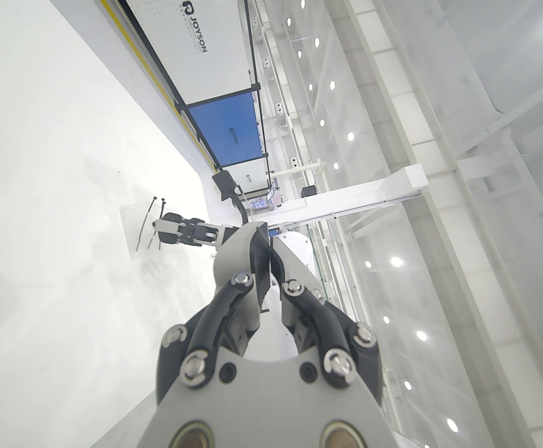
**For this image, determine the depth of the point at 48,228.
(A) 0.43 metres
(B) 1.84 metres
(C) 0.20 metres
(D) 0.89 metres**
C

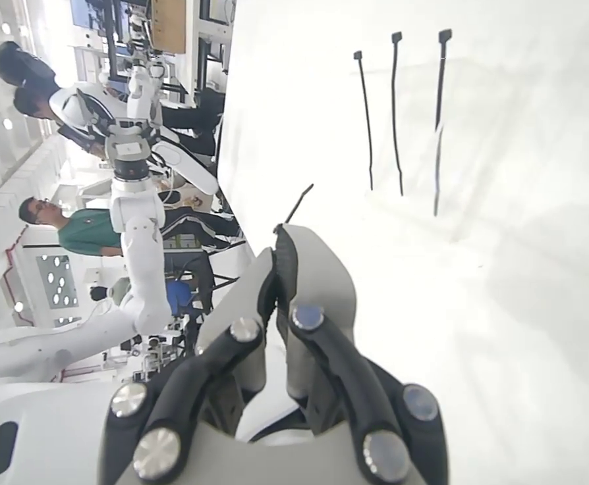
**For this image, determine the depth of the point at 49,14.
(A) 2.27 metres
(B) 1.18 metres
(C) 4.36 metres**
C

